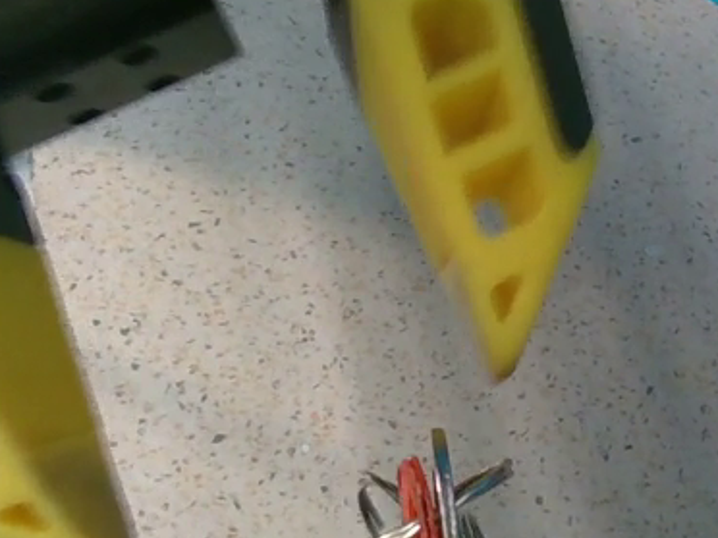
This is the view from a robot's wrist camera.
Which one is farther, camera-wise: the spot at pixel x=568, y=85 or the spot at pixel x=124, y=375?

The spot at pixel x=124, y=375

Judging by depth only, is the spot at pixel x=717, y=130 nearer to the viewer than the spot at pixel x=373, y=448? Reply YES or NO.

NO

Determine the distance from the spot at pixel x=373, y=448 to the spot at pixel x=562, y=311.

0.110m

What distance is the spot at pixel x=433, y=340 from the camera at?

0.339m

